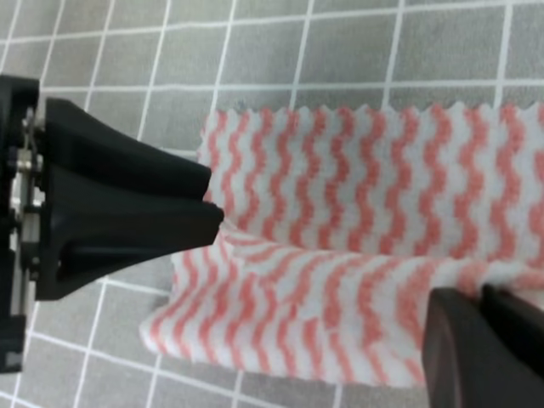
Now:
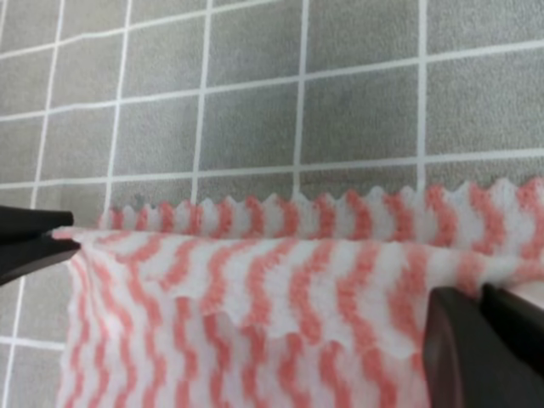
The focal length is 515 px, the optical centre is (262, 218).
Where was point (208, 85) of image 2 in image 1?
[314, 12]
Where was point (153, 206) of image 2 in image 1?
[255, 111]
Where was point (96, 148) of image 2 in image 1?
[207, 60]
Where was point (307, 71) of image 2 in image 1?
[406, 5]
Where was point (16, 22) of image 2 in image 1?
out of view
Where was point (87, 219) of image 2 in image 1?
[194, 119]
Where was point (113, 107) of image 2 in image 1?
[225, 27]
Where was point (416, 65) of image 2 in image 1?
[504, 6]
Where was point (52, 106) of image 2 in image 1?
[169, 23]
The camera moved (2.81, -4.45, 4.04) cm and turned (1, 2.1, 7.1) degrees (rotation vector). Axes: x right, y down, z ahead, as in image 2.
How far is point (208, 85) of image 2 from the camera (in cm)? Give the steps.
In image 1: (314, 12)
Lens distortion: small
Corrected for the turn = (314, 12) rotated by (-1, -2.1, -7.1) degrees = (270, 19)
Disparity in y = 19 − 85 = -66 px
Pixels from centre = 19 − 218 = -199 px
Depth = (focal length × move down − pixels from centre × move ahead) ÷ disparity = (515 × (-4.45) − (-199) × 4.04) ÷ (-66) = (-2291.75 − (-803.96)) ÷ (-66) = -1487.79 ÷ (-66) = 22.5 cm
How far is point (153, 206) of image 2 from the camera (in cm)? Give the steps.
In image 1: (255, 111)
Lens distortion: small
Corrected for the turn = (255, 111) rotated by (-1, -2.1, -7.1) degrees = (224, 123)
Disparity in y = 123 − 206 = -83 px
Pixels from centre = 123 − 218 = -95 px
Depth = (focal length × move down − pixels from centre × move ahead) ÷ disparity = (515 × (-4.45) − (-95) × 4.04) ÷ (-83) = (-2291.75 − (-383.8)) ÷ (-83) = -1907.95 ÷ (-83) = 23.0 cm
